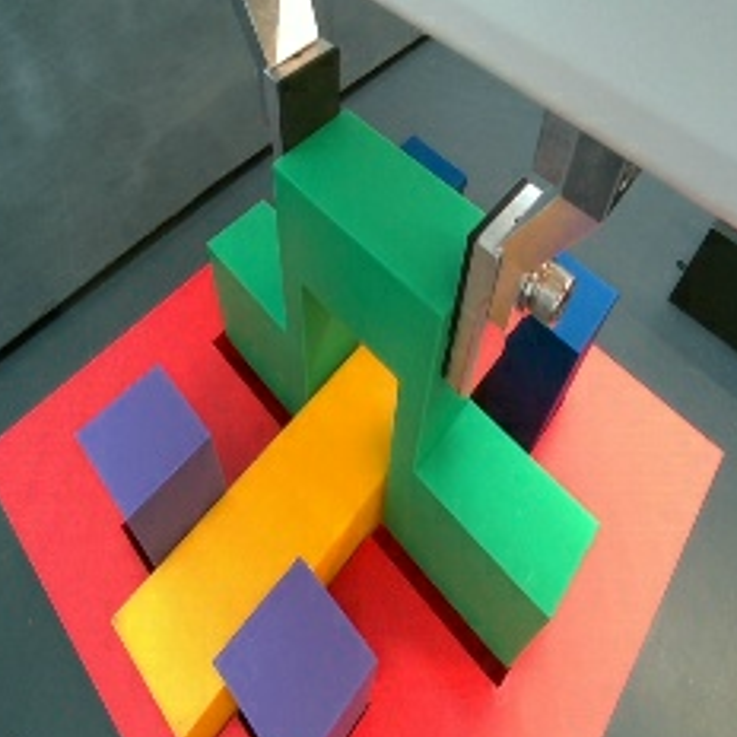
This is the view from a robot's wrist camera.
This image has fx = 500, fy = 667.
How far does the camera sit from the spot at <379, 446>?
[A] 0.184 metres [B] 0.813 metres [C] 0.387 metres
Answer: A
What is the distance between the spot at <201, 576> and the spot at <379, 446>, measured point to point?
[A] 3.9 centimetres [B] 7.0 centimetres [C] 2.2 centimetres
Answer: B
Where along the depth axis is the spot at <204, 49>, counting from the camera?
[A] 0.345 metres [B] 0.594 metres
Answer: A
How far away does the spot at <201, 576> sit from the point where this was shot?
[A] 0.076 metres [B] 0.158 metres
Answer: B
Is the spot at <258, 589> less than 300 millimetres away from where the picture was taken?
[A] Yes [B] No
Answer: A
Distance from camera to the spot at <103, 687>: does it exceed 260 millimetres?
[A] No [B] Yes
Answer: A
